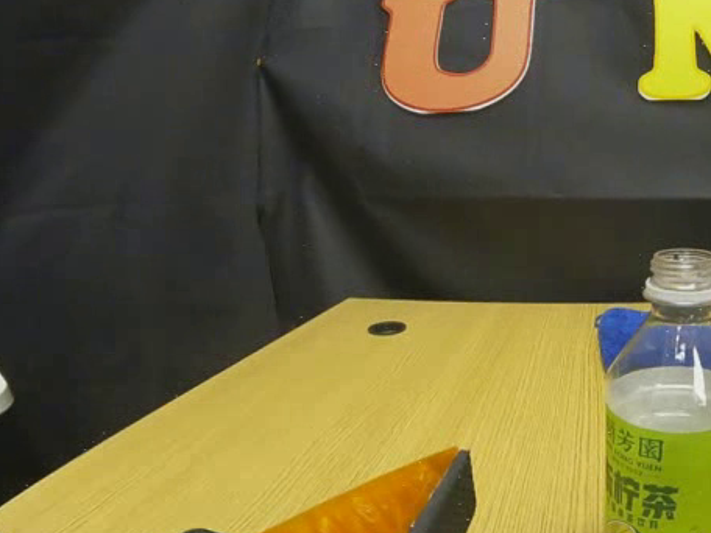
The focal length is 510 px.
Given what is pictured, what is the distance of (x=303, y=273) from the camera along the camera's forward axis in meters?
0.826

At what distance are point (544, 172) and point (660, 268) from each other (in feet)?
1.648

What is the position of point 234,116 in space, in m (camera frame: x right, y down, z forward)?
(-0.222, -0.264, 0.776)

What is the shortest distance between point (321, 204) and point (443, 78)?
11.48 inches

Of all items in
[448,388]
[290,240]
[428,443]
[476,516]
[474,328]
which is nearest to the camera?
[476,516]

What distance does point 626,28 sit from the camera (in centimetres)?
49.9

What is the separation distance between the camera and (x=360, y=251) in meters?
0.784

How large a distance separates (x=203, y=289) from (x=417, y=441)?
20.54 inches

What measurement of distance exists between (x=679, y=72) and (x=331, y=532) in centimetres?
64.3

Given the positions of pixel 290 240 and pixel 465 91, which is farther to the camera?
pixel 290 240

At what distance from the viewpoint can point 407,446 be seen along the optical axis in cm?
34.3

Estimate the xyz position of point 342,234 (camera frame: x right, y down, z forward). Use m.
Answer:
(-0.022, -0.056, 0.793)

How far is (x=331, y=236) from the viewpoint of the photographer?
0.798 m

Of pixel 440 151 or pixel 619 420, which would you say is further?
pixel 440 151

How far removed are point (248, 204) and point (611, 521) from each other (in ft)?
2.453

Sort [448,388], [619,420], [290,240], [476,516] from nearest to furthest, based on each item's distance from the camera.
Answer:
[619,420], [476,516], [448,388], [290,240]

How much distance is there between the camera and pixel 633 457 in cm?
12.8

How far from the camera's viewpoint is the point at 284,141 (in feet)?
2.634

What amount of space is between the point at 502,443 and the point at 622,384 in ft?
0.707

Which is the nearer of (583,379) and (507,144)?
(583,379)

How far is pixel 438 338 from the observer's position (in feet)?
1.848

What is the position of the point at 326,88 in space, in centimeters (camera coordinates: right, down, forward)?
(-6.7, -31.0, 74.7)

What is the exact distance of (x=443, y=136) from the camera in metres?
0.659
